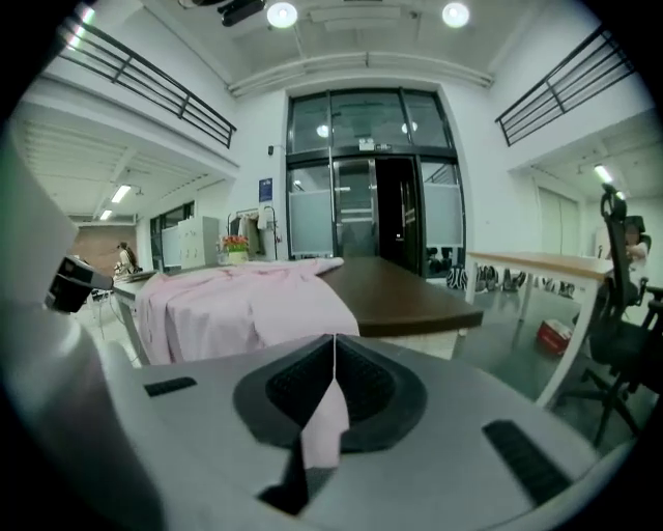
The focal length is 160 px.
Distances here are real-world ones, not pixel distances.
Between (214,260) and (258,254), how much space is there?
1068mm

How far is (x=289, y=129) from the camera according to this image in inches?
110.71

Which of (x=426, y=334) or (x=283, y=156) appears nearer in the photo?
(x=426, y=334)

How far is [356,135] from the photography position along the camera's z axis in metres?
2.682

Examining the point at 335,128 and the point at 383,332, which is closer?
the point at 383,332

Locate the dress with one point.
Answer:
(237, 307)

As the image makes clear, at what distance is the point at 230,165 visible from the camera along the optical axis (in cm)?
252.7

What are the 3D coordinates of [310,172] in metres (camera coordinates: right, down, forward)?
(-0.470, -1.731, 2.879)

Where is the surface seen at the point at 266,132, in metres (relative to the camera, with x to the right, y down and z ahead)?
(-1.376, -2.608, 2.543)

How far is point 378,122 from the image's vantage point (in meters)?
2.587

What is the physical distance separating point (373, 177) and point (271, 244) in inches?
87.89

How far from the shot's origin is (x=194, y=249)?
255.6 centimetres

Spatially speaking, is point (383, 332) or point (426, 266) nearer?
point (383, 332)

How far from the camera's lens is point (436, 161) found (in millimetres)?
2477

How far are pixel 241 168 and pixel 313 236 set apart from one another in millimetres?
2104

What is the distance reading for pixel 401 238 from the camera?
3.122 metres

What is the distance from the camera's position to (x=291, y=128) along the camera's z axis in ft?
9.271

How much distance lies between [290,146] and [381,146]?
6.201 ft
